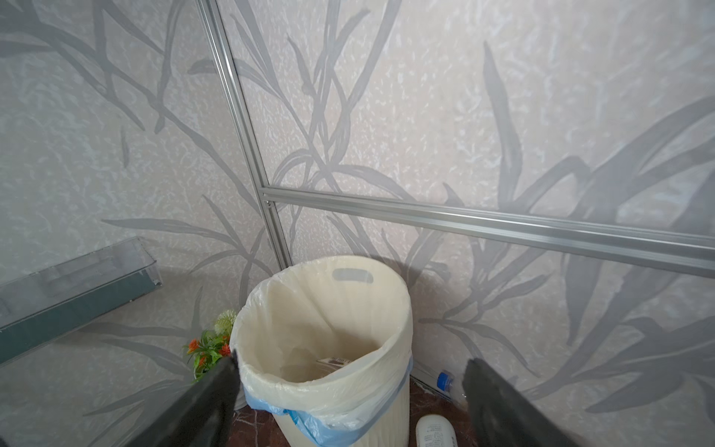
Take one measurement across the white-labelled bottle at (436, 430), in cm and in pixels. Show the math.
True size ≈ 6.3 cm
Endpoints: (415, 430), (454, 430)
Size in the image = 454 − 415 = 39 px
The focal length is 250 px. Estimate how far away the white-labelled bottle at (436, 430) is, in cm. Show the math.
Distance from the camera = focal length × true size ÷ size in the image = 250 × 6.3 ÷ 39 = 40.4 cm
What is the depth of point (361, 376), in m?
0.28
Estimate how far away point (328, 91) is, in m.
0.47
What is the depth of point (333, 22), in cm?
40.7
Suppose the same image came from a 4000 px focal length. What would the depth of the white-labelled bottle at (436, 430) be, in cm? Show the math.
Distance from the camera = focal length × true size ÷ size in the image = 4000 × 6.3 ÷ 39 = 646.2 cm
